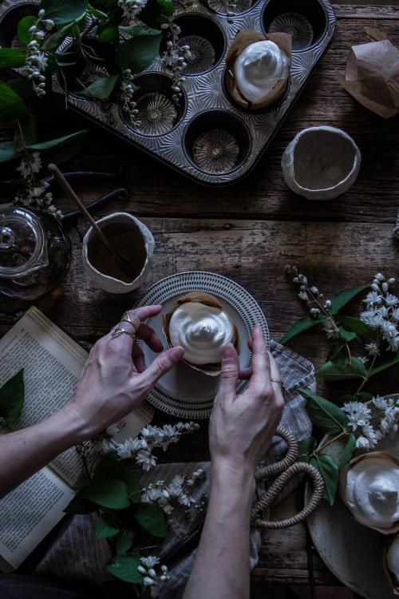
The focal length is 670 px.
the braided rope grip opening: 7 centimeters
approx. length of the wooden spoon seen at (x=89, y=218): 14 centimeters
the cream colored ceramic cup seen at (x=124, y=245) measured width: 8 centimeters
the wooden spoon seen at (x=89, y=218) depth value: 64 centimeters
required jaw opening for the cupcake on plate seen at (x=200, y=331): 8 centimeters
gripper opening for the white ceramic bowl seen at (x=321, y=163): 8 centimeters
